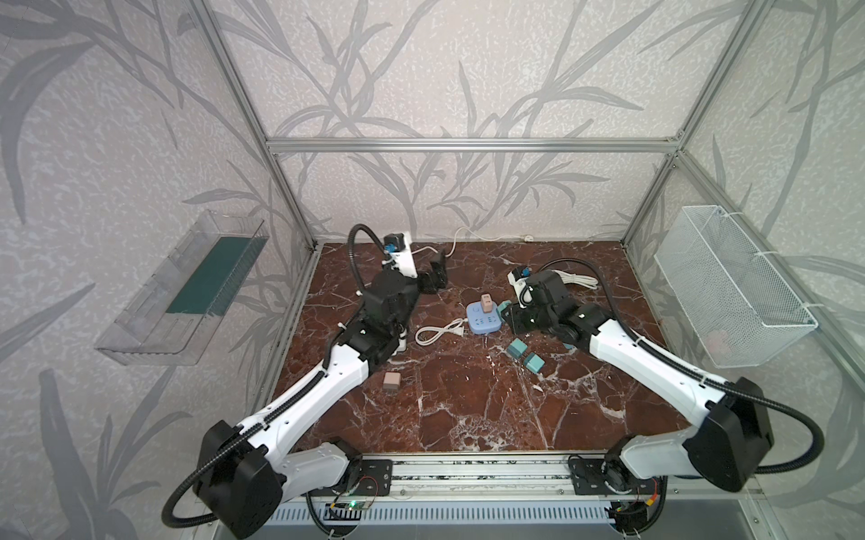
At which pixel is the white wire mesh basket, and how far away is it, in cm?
(733, 317), 79.0 cm
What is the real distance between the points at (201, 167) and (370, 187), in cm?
46.3
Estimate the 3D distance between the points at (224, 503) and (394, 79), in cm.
91.1
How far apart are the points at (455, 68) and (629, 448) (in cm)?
93.9
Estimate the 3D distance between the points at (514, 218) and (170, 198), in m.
0.97
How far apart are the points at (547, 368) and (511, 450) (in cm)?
23.8
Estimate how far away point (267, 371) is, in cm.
97.7
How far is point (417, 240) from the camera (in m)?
1.28
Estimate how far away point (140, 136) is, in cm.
60.5
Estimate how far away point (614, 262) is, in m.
1.19
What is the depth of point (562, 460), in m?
0.79
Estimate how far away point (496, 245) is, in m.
1.25
